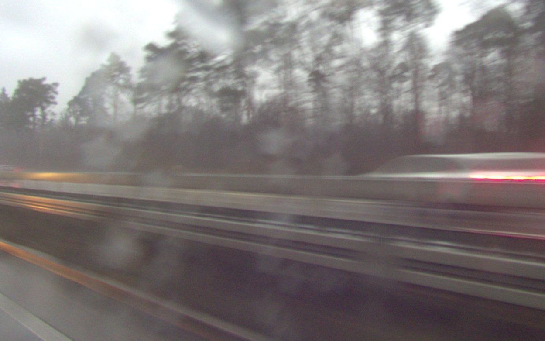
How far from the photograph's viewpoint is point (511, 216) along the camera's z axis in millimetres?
3083

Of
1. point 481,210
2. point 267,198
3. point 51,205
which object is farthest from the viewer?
point 51,205

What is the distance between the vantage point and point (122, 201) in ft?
28.1

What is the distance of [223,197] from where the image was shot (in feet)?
17.5

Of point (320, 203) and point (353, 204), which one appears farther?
point (320, 203)

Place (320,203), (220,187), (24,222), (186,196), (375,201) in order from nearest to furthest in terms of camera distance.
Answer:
(375,201)
(320,203)
(186,196)
(24,222)
(220,187)

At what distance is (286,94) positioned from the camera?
52253mm

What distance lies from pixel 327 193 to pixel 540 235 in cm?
186

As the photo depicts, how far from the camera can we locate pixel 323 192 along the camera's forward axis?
170 inches

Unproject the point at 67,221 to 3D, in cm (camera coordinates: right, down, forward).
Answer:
(-503, 120, 1120)

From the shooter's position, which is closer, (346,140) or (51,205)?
(51,205)

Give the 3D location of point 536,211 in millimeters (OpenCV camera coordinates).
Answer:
(1884, 284, 2979)

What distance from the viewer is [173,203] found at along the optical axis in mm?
7175

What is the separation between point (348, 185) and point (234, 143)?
47.9m

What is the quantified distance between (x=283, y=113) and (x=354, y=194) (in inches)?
1834

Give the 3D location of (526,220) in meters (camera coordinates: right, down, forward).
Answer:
(1.88, 0.36, 3.09)

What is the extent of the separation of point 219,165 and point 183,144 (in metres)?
9.50

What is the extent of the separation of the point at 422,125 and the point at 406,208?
32264mm

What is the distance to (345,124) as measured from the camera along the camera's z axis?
38087 millimetres

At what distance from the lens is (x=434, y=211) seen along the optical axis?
346 cm

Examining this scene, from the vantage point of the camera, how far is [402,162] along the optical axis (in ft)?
11.9

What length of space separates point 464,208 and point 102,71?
81.7m
